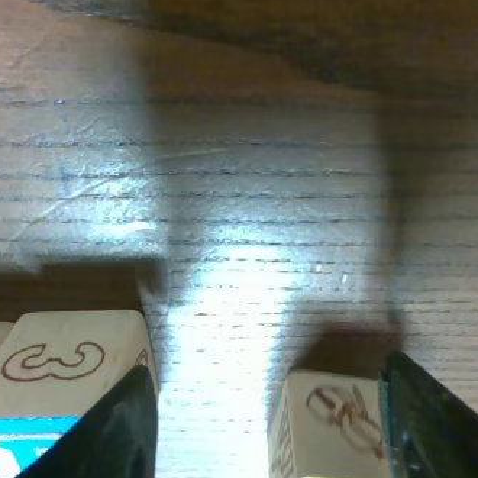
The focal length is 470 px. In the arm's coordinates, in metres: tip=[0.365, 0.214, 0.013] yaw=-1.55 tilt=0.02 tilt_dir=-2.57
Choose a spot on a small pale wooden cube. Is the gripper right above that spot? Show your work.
Small pale wooden cube: at (328, 456)
Spot straight below the gripper: (256, 333)
Error right in the image ≈ 0.015 m
Error up in the image ≈ -0.014 m
Image right, in the arm's axes = (cos(yaw), sin(yaw)) = (cos(-1.55), sin(-1.55)) = (0.021, -1.000)
Image up, in the arm's axes = (-sin(yaw), cos(yaw)) = (1.000, 0.021)
Move = error right × image right + error up × image up = 0.015 × (0.021, -1.000) + (-0.014) × (1.000, 0.021) = (-0.014, -0.015) m
New position = tip + move = (0.365, 0.214) + (-0.014, -0.015) = (0.351, 0.199) m
Distance to move = √((-0.014)² + (-0.015)²) = 0.021 m
Lined up (within 0.02 m)? 0.021 ≥ 0.02, so no
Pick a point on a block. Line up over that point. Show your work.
Block: at (70, 352)
Spot straight below the gripper: (256, 333)
Error right in the image ≈ -0.039 m
Error up in the image ≈ 0.007 m (measured in the arm's xy plane; from this camera angle, the point appears below the landing spot)
Image right, in the arm's axes = (cos(yaw), sin(yaw)) = (cos(-1.55), sin(-1.55)) = (0.021, -1.000)
Image up, in the arm's axes = (-sin(yaw), cos(yaw)) = (1.000, 0.021)
Move = error right × image right + error up × image up = -0.039 × (0.021, -1.000) + 0.007 × (1.000, 0.021) = (0.006, 0.039) m
New position = tip + move = (0.365, 0.214) + (0.006, 0.039) = (0.371, 0.253) m
Distance to move = √(0.006² + 0.039²) = 0.039 m
Lined up before moving (within 0.02 m)? 0.039 ≥ 0.02, so no
